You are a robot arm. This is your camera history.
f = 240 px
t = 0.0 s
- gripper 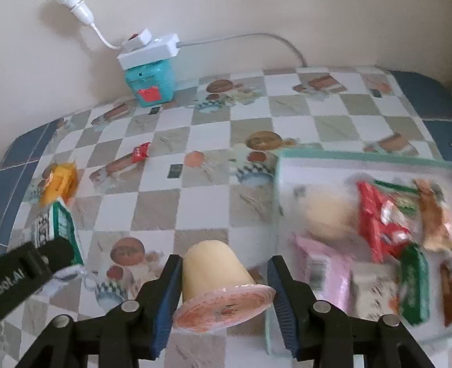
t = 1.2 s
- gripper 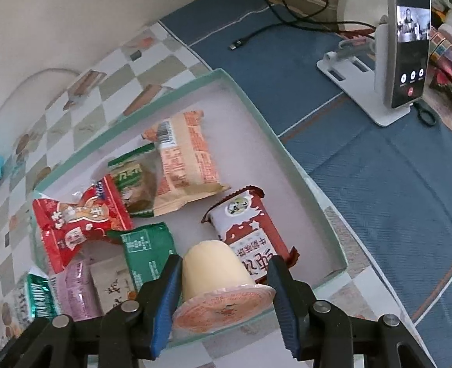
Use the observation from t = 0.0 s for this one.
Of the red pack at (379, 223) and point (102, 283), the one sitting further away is point (102, 283).
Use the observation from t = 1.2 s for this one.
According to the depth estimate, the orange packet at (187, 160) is nineteen centimetres from the camera.
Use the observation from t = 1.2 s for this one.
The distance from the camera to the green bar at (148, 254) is seventeen centimetres.
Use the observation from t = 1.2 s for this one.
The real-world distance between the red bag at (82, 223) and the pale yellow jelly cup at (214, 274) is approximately thirteen centimetres.
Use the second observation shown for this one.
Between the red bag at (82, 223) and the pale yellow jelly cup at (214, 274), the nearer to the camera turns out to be the pale yellow jelly cup.
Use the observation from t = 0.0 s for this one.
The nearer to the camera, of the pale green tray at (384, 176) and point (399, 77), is the pale green tray at (384, 176).
